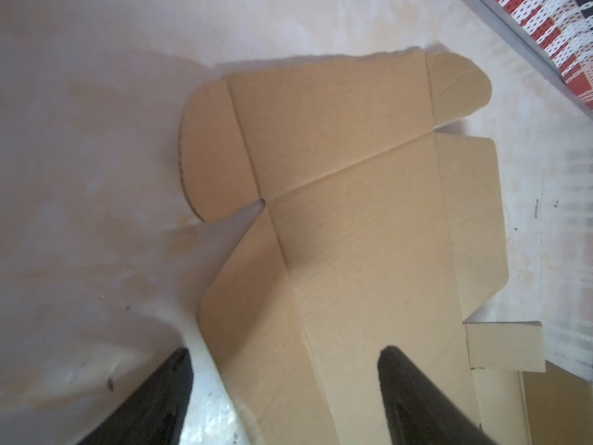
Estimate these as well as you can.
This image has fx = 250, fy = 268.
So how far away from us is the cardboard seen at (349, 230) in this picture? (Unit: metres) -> From where the picture was taken, the cardboard seen at (349, 230) is about 0.139 metres away.
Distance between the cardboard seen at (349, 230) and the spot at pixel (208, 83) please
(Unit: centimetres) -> The straight-line distance between the cardboard seen at (349, 230) and the spot at pixel (208, 83) is 9.4 centimetres.
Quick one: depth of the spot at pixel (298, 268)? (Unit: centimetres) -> The z-distance from the camera to the spot at pixel (298, 268) is 12.2 centimetres.
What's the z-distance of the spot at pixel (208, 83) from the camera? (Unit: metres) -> The spot at pixel (208, 83) is at a depth of 0.097 metres.
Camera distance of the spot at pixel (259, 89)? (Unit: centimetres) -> The spot at pixel (259, 89) appears at a camera distance of 10.8 centimetres.
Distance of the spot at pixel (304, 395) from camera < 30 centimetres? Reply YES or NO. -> YES.
